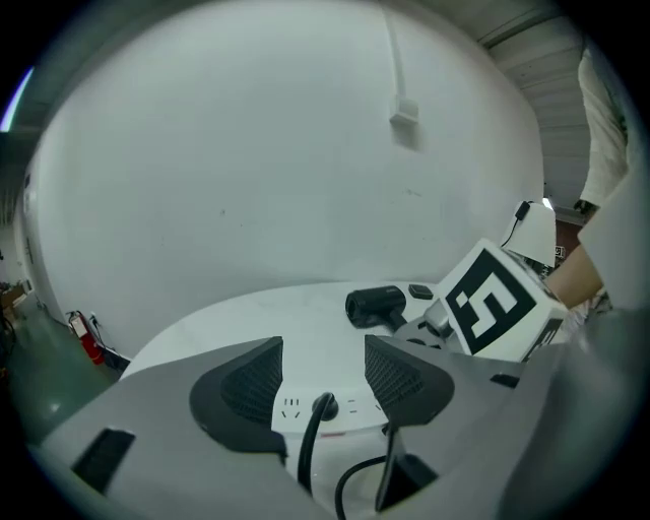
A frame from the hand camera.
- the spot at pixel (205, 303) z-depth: 0.446 metres.
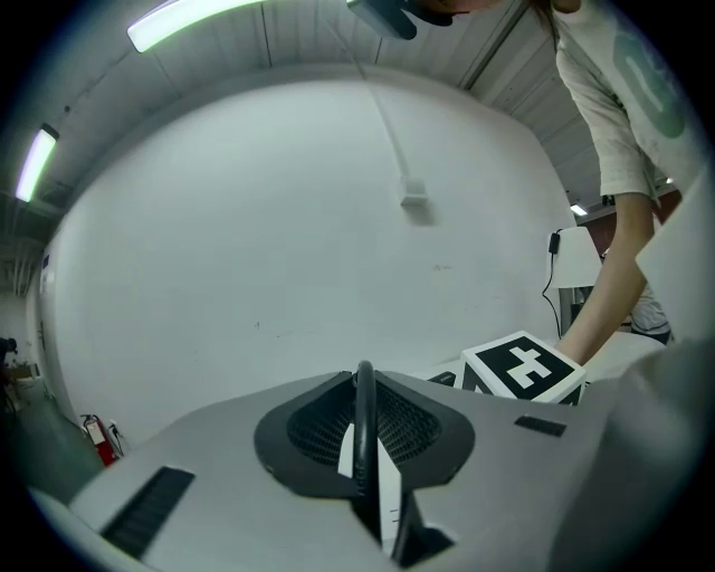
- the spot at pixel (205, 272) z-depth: 0.413 metres.
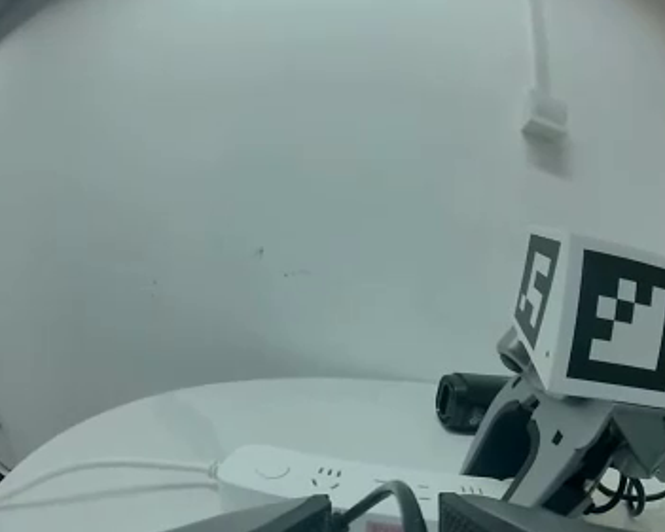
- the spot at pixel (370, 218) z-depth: 0.548 metres.
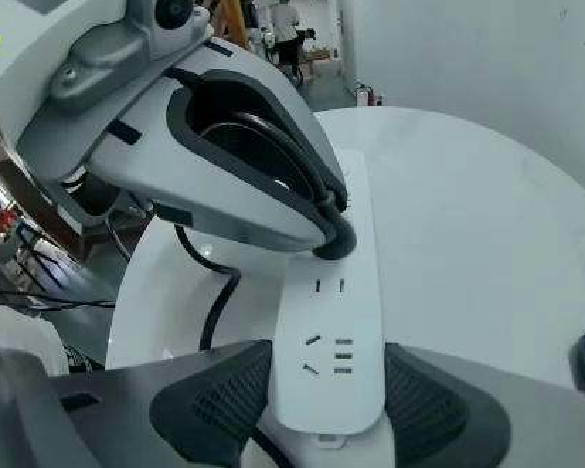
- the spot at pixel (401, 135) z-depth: 0.249 metres.
